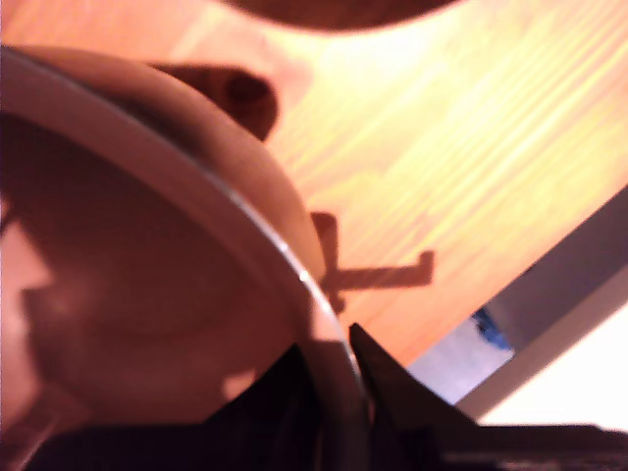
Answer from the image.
<question>Pixel (452, 56) farther than pixel (325, 329) by?</question>
<answer>9.2 cm</answer>
<question>Pixel (562, 370) farther than pixel (512, 25) by?</question>
<answer>6.0 cm</answer>
<question>Pixel (308, 190) farther than pixel (218, 46) by?</question>
<answer>2.5 cm</answer>
<question>Estimate the camera's range to pixel (406, 71).</question>
<answer>17.7 cm</answer>
<question>What is the distance between pixel (325, 329) and pixel (562, 370), measured point to point?</question>
<answer>20.4 cm</answer>
<question>I want to know how far pixel (452, 56) is from pixel (406, 71).</question>
<answer>1.9 cm</answer>
